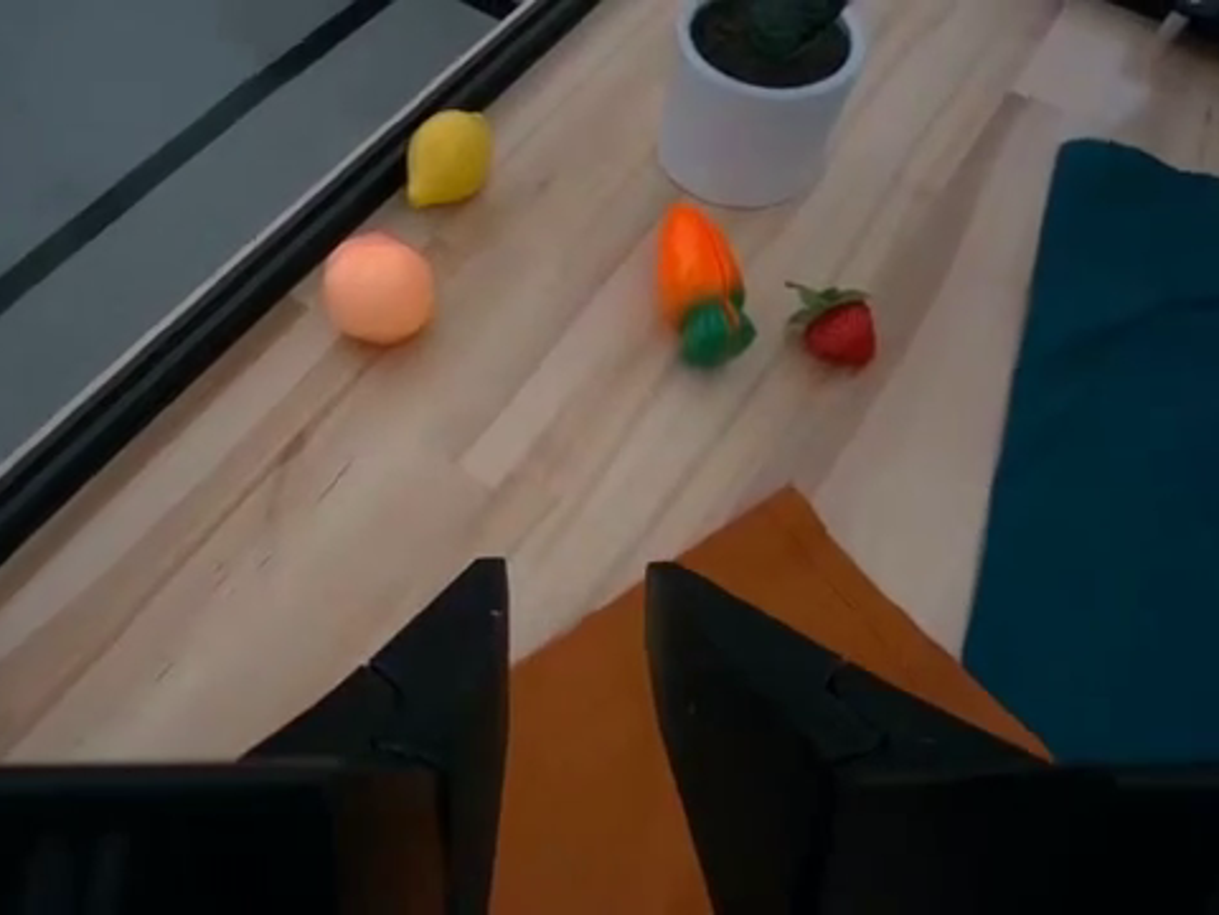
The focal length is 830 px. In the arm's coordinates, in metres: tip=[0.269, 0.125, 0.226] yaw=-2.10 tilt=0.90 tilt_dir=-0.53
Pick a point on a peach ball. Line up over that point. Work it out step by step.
Peach ball: pixel (379, 270)
Where the gripper would land: (531, 840)
Offset right in the image: about -0.069 m
Offset up in the image: about 0.237 m
Image right, in the arm's axes = (cos(yaw), sin(yaw)) = (cos(-2.10), sin(-2.10)) = (-0.505, -0.863)
Image up, in the arm's axes = (-sin(yaw), cos(yaw)) = (0.863, -0.505)
Move = offset right * image right + offset up * image up = -0.069 * (-0.505, -0.863) + 0.237 * (0.863, -0.505) = (0.239, -0.060) m
Goal = tip + move = (0.269, 0.125) + (0.239, -0.060) = (0.508, 0.065) m
Distance to move = sqrt(0.239^2 + (-0.060)^2) = 0.246 m
Already lined up (within 0.02 m)? 0.246 >= 0.02, so no
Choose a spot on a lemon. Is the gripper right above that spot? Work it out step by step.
Lemon: pixel (453, 135)
Where the gripper would land: (531, 840)
Offset right in the image: about -0.038 m
Offset up in the image: about 0.334 m
Image right, in the arm's axes = (cos(yaw), sin(yaw)) = (cos(-2.10), sin(-2.10)) = (-0.505, -0.863)
Image up, in the arm's axes = (-sin(yaw), cos(yaw)) = (0.863, -0.505)
Move = offset right * image right + offset up * image up = -0.038 * (-0.505, -0.863) + 0.334 * (0.863, -0.505) = (0.307, -0.136) m
Goal = tip + move = (0.269, 0.125) + (0.307, -0.136) = (0.576, -0.011) m
Distance to move = sqrt(0.307^2 + (-0.136)^2) = 0.336 m
Lined up (within 0.02 m)? 0.336 >= 0.02, so no
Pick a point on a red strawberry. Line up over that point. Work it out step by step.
Red strawberry: pixel (831, 318)
Where the gripper would land: (531, 840)
Offset right in the image: about 0.146 m
Offset up in the image: about 0.224 m
Image right, in the arm's axes = (cos(yaw), sin(yaw)) = (cos(-2.10), sin(-2.10)) = (-0.505, -0.863)
Image up, in the arm's axes = (-sin(yaw), cos(yaw)) = (0.863, -0.505)
Move = offset right * image right + offset up * image up = 0.146 * (-0.505, -0.863) + 0.224 * (0.863, -0.505) = (0.120, -0.239) m
Goal = tip + move = (0.269, 0.125) + (0.120, -0.239) = (0.389, -0.114) m
Distance to move = sqrt(0.120^2 + (-0.239)^2) = 0.267 m
Already lined up (within 0.02 m)? 0.267 >= 0.02, so no
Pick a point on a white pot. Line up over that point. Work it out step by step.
White pot: pixel (745, 135)
Where the gripper would land: (531, 840)
Offset right in the image: about 0.110 m
Offset up in the image: about 0.318 m
Image right, in the arm's axes = (cos(yaw), sin(yaw)) = (cos(-2.10), sin(-2.10)) = (-0.505, -0.863)
Image up, in the arm's axes = (-sin(yaw), cos(yaw)) = (0.863, -0.505)
Move = offset right * image right + offset up * image up = 0.110 * (-0.505, -0.863) + 0.318 * (0.863, -0.505) = (0.219, -0.256) m
Goal = tip + move = (0.269, 0.125) + (0.219, -0.256) = (0.488, -0.131) m
Distance to move = sqrt(0.219^2 + (-0.256)^2) = 0.337 m
Already lined up (within 0.02 m)? 0.337 >= 0.02, so no
